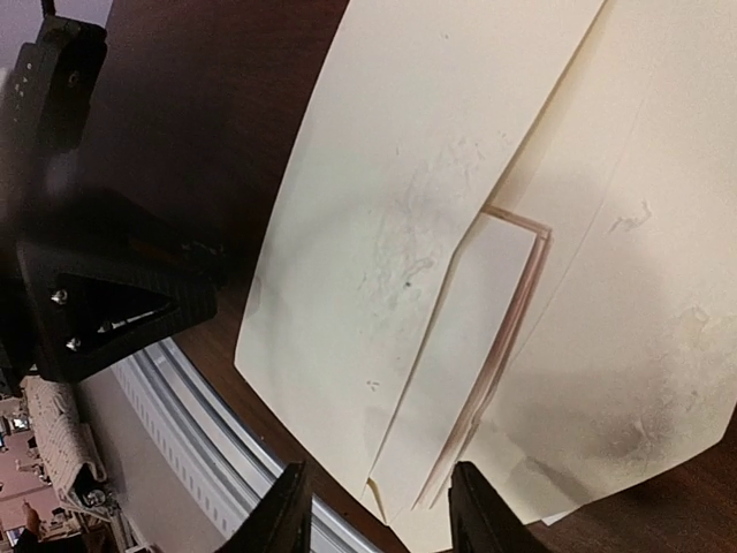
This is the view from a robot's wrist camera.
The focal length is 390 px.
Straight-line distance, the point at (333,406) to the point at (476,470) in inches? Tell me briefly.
Around 3.0 inches, point to point.

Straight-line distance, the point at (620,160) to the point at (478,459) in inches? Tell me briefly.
Around 3.9 inches, point to point.

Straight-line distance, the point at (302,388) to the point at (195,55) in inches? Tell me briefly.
Around 8.0 inches, point to point.

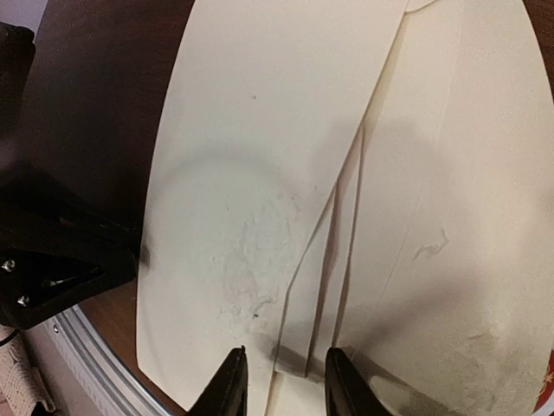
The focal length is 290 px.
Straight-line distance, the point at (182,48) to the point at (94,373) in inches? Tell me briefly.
Around 10.8 inches, point to point.

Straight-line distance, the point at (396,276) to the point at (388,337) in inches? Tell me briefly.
Around 0.8 inches, point to point.

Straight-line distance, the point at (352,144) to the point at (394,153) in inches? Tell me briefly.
Around 0.5 inches, point to point.

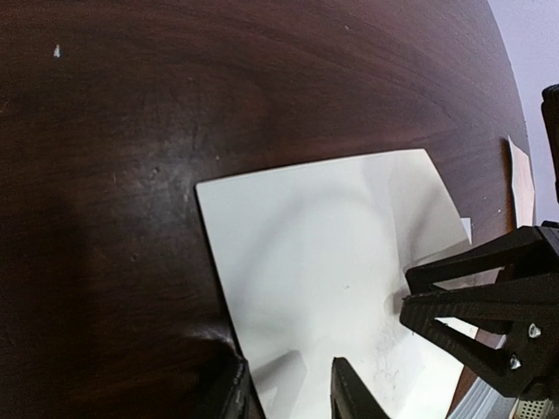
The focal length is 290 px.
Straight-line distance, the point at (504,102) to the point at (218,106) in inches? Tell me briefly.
Around 18.1 inches, point to point.

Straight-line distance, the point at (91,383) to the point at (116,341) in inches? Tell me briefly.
Around 0.7 inches, point to point.

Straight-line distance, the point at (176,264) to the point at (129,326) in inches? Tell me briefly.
Around 1.0 inches, point to point.

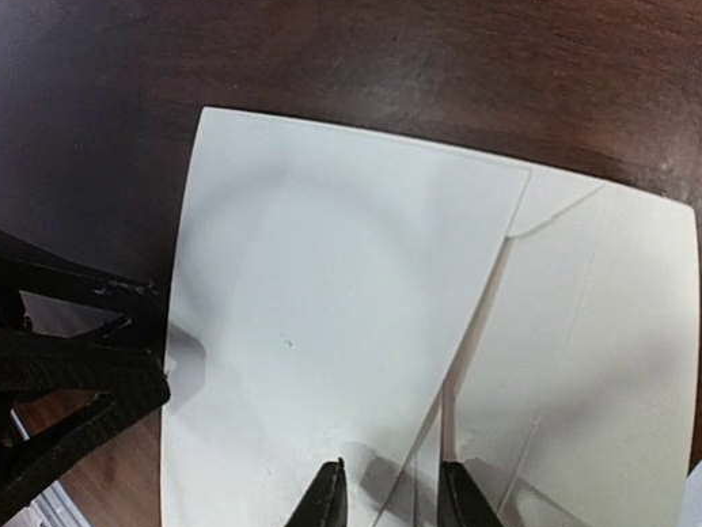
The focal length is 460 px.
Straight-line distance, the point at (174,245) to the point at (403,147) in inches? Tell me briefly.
Around 3.2 inches, point to point.

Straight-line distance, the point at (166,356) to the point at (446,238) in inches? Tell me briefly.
Around 4.0 inches, point to point.

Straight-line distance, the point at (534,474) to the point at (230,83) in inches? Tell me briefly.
Around 4.9 inches, point to point.

